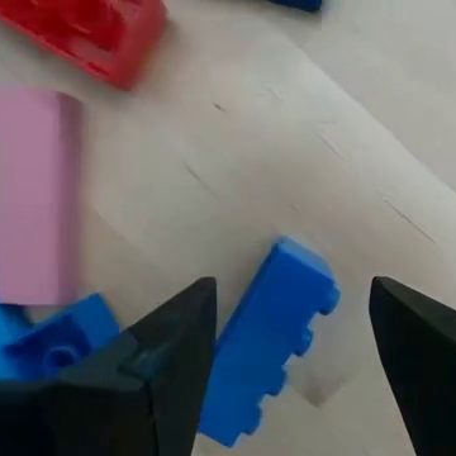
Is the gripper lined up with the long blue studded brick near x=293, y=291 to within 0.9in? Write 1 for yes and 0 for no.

1

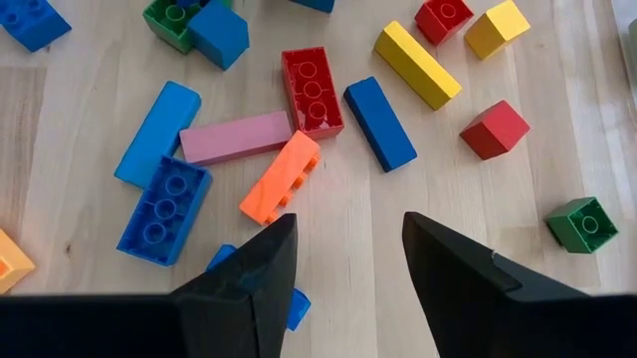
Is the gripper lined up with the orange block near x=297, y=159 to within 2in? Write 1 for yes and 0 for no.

1

